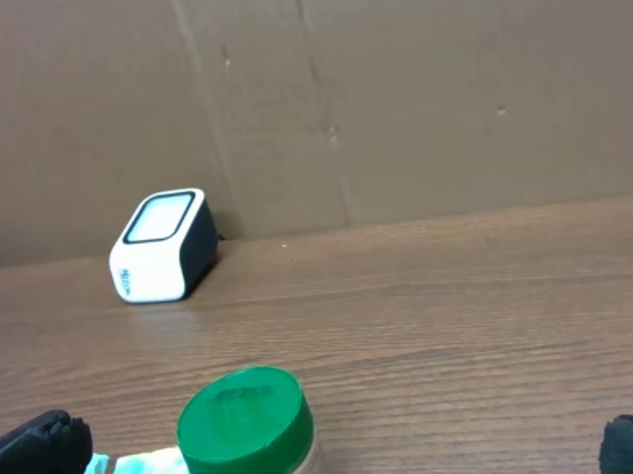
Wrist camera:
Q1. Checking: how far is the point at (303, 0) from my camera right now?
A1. 55.6 cm.

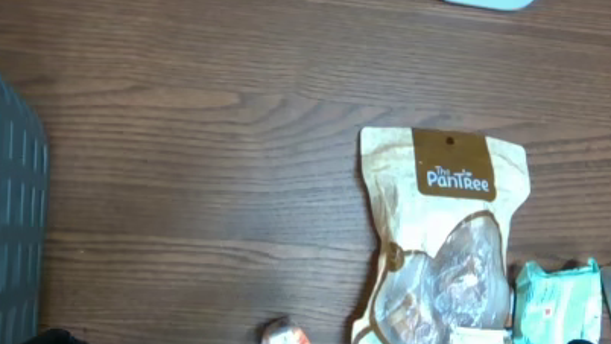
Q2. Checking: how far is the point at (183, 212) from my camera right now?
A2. 40.2 cm.

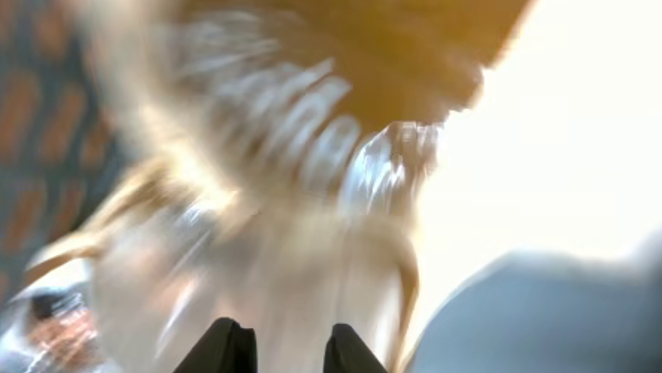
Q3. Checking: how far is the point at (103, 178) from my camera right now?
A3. 19.5 cm.

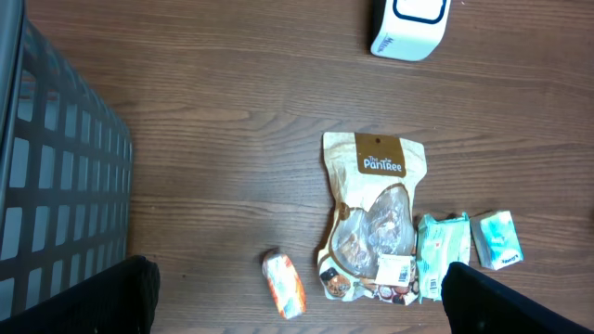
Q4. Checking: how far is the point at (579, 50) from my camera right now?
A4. 51.1 cm.

